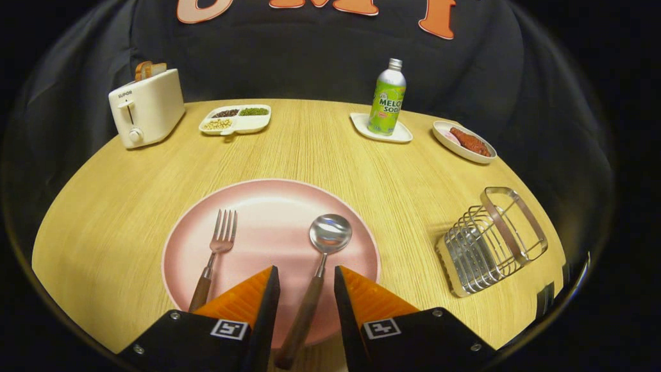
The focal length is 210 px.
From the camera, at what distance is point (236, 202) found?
0.227m

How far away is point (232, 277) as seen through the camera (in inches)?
6.27

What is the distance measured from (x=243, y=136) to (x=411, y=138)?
0.363 meters

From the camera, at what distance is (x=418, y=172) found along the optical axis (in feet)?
1.162

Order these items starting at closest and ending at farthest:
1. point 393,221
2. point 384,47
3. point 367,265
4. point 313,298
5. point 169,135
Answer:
point 313,298, point 367,265, point 393,221, point 169,135, point 384,47

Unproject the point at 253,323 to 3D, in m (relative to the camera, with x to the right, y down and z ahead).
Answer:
(-0.033, 0.073, 0.072)

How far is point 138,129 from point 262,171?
0.969 feet

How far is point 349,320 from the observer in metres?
0.083

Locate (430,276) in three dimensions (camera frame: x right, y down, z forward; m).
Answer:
(0.114, 0.113, 0.194)

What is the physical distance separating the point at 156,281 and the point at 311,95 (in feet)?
2.294

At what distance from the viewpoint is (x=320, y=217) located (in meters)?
0.222

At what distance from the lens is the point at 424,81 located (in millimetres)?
613

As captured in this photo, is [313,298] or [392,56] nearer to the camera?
[313,298]

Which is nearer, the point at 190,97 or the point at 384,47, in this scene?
the point at 384,47

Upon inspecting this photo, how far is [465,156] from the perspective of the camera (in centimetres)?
41.5

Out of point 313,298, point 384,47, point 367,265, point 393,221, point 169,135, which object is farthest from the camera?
point 384,47

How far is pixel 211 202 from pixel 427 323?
0.758ft

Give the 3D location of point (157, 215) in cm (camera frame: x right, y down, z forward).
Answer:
(-21.6, 4.3, 19.6)

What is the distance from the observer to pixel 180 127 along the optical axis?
39.1 cm

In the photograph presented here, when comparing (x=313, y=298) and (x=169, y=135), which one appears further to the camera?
(x=169, y=135)

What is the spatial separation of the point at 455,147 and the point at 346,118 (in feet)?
0.921

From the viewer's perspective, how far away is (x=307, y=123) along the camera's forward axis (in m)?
0.462

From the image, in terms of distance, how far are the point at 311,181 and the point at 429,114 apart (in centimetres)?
66.3
